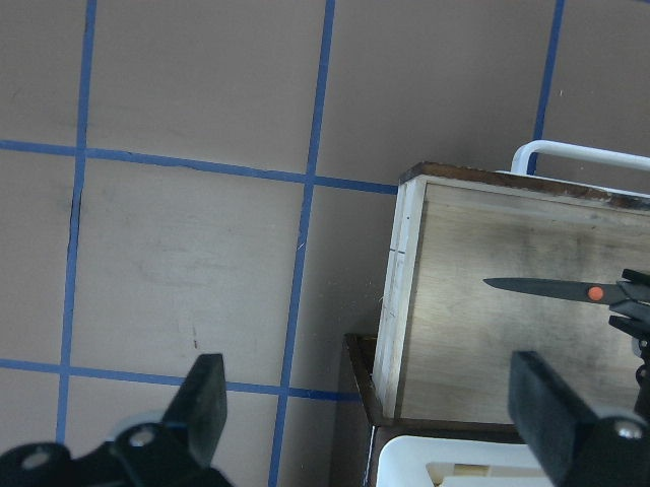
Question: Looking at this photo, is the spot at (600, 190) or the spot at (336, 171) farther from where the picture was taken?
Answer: The spot at (336, 171) lies farther out.

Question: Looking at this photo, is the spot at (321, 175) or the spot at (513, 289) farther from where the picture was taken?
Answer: The spot at (321, 175) lies farther out.

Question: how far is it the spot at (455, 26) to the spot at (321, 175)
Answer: They're about 21.1 cm apart.

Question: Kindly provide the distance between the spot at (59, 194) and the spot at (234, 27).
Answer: ~25.1 cm

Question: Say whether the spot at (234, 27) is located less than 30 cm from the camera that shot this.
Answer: No

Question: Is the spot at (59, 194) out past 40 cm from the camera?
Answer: Yes

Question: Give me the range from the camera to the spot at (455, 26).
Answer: Maybe 50.1 cm.

